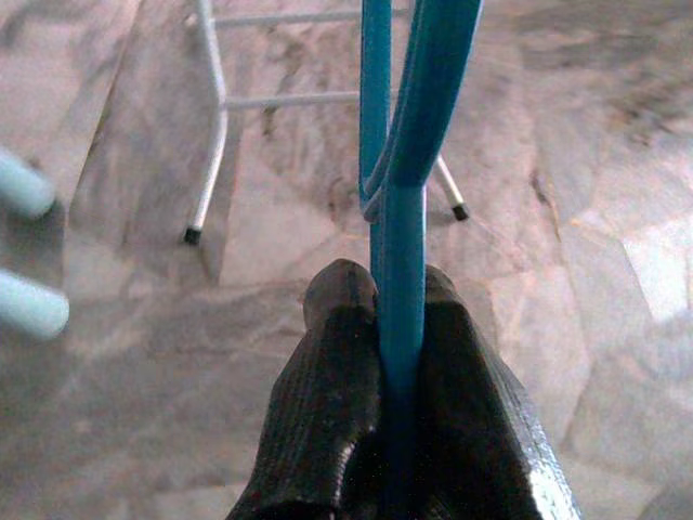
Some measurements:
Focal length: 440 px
Measured from the camera, point (441, 326) is 6.7cm away.
Going straight from point (585, 445) to point (601, 358) covers 14.3cm.
Measured from the camera, the closer of point (327, 108) and point (28, 185) is point (28, 185).
A straight line from point (441, 326) to point (327, 108) would be 90.7cm long.
